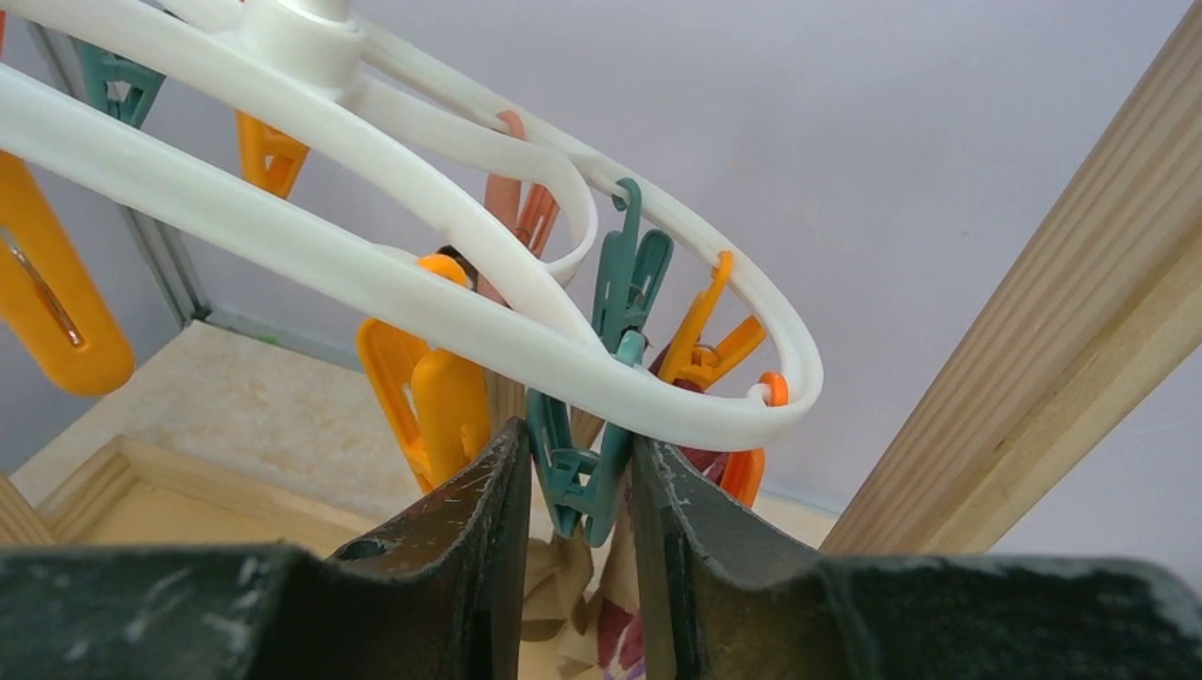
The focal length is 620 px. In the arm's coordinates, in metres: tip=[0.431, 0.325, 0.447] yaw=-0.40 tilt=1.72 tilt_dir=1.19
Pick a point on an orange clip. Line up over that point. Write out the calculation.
Orange clip: at (55, 312)
Where the gripper would land: (585, 428)
Error right in the image ~ -0.110 m
Error up in the image ~ -0.002 m
Image right, in the arm's axes = (cos(yaw), sin(yaw)) = (cos(-0.40), sin(-0.40)) = (0.921, -0.389)
Image up, in the arm's axes = (-sin(yaw), cos(yaw)) = (0.389, 0.921)
Move = error right * image right + error up * image up = -0.110 * (0.921, -0.389) + (-0.002) * (0.389, 0.921) = (-0.102, 0.041) m
Goal = tip + move = (0.431, 0.325) + (-0.102, 0.041) = (0.329, 0.366) m
Distance to move = sqrt((-0.102)**2 + 0.041**2) = 0.110 m
Lined up already (within 0.02 m)? 0.110 >= 0.02, so no
